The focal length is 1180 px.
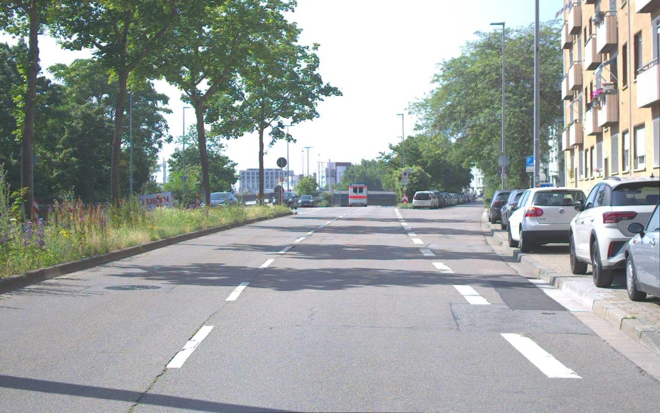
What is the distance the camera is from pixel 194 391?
892 cm

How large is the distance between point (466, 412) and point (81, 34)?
25634 mm

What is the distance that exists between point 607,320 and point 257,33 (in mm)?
34977

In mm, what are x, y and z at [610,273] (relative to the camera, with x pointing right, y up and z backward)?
(3902, -975, -16272)

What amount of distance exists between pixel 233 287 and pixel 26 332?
5.95 metres

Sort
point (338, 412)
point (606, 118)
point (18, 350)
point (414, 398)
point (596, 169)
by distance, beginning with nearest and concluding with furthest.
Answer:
point (338, 412)
point (414, 398)
point (18, 350)
point (606, 118)
point (596, 169)

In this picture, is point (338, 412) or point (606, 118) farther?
point (606, 118)

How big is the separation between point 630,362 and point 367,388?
2.87 metres

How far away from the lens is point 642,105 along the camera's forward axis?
3748 cm

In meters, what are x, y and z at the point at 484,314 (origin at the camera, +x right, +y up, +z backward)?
(1.92, -1.37, -14.43)

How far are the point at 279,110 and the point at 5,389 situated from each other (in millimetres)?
52268

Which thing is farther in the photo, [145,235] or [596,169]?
[596,169]

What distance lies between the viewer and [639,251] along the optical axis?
1460 centimetres

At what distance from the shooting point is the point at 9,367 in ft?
32.8

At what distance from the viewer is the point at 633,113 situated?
3974 centimetres

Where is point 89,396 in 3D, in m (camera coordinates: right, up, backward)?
(-1.75, -1.42, -8.64)

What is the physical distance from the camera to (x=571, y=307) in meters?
15.3

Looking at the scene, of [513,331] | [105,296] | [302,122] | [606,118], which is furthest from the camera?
[302,122]

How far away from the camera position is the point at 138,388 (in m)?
8.94

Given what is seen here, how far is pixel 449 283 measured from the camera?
19072 mm

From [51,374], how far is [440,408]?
10.8 feet

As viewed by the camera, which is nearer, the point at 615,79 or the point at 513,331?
the point at 513,331

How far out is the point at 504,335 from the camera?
12385 millimetres
